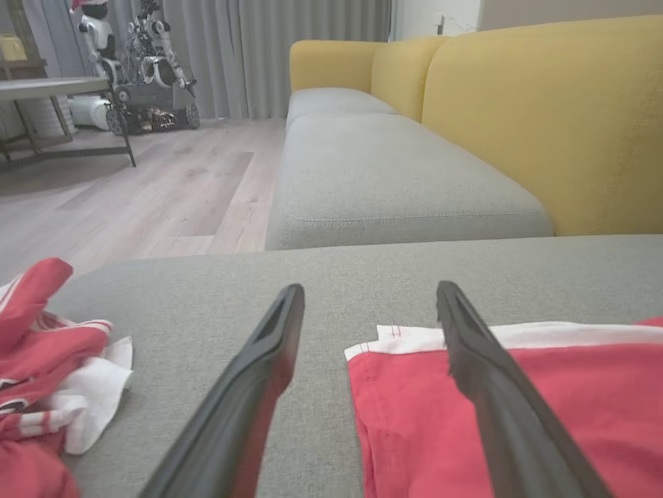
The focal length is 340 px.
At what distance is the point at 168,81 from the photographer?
297.9 centimetres

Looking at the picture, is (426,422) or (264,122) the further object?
(264,122)

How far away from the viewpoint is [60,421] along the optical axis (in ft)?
0.67

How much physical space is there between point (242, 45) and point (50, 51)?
1626 mm

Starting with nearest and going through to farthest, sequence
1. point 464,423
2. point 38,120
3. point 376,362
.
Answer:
1. point 464,423
2. point 376,362
3. point 38,120

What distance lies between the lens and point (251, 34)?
3.25m

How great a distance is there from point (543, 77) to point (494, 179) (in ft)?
0.84

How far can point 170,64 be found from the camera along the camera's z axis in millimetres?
2924

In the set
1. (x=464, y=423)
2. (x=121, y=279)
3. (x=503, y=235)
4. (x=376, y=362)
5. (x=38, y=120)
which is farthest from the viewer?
(x=38, y=120)

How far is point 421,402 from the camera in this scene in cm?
20.5

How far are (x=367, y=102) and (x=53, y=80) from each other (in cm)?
167.1

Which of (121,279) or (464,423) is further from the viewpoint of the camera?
(121,279)

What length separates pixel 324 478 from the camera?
0.18 m

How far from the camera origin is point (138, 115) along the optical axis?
2841 mm

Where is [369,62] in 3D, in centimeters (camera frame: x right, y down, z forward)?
(28.6, -139.5, 255.4)

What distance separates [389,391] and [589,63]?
0.74 m

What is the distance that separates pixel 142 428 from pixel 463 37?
148.0cm

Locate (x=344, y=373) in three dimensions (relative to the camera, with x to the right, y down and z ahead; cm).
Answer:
(1.0, 9.1, 24.2)

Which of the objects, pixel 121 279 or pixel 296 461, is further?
pixel 121 279

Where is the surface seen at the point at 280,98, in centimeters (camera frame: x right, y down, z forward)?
(-49.8, -150.7, 351.3)

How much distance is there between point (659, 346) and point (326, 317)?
242 mm

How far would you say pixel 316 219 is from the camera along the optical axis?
1.970 feet

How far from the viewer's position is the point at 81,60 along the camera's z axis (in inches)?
125.07
